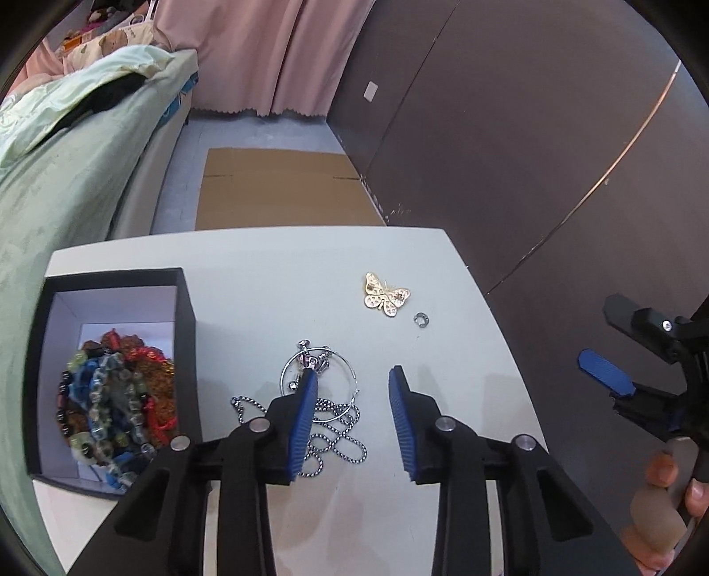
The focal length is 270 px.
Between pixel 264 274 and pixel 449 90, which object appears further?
pixel 449 90

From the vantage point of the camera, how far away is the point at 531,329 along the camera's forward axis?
54.1 cm

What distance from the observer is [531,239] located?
515mm

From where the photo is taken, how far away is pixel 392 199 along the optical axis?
3.188 feet

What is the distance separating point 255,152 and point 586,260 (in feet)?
4.131

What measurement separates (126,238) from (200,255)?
36.7 cm

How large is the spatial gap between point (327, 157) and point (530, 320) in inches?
43.91

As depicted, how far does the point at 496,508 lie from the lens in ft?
0.517

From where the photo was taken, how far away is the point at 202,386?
0.148m

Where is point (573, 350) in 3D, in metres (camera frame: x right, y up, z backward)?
(0.472, -0.101, -0.440)

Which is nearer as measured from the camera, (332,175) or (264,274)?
(264,274)

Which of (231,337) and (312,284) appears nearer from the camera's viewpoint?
(231,337)

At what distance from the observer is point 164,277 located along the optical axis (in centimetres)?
12.0

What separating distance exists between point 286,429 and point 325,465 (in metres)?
0.095

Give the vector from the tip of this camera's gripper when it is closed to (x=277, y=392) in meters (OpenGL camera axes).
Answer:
(-0.049, -0.022, -0.034)

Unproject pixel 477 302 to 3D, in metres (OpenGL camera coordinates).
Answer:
(0.131, 0.002, -0.271)

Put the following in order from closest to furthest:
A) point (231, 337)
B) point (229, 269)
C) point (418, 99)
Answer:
point (231, 337) < point (229, 269) < point (418, 99)

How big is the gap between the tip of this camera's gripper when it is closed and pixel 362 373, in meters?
0.063

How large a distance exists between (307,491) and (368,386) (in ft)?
0.278

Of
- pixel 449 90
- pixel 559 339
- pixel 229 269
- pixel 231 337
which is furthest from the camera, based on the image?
pixel 449 90

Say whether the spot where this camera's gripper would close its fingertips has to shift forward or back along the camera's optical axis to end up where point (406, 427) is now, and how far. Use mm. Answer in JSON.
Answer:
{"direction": "back", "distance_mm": 49}

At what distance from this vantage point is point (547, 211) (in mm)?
463

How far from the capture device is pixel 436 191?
2.519ft

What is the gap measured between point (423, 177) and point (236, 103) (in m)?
1.115

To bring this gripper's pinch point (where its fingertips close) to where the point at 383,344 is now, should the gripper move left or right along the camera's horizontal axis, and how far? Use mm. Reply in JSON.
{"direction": "right", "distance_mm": 23}

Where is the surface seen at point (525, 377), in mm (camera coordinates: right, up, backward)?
(421, -181, -560)

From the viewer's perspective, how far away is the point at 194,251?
193mm
